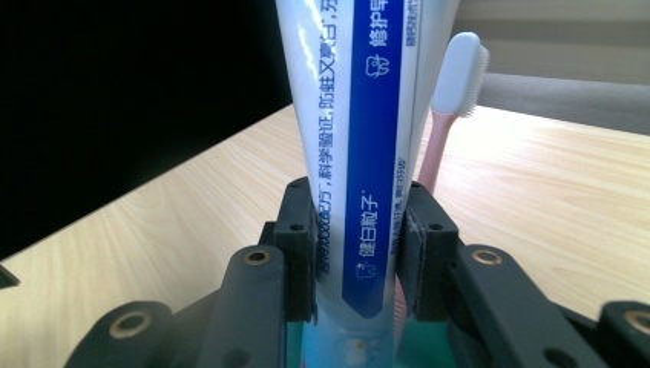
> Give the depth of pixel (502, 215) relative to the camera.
253 mm
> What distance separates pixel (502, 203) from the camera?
263 mm
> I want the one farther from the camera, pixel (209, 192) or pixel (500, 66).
pixel (500, 66)
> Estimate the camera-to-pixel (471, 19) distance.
1278 mm
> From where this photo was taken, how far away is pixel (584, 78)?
1100 mm
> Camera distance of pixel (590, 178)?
261 mm
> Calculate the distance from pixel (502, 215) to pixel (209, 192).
297 mm
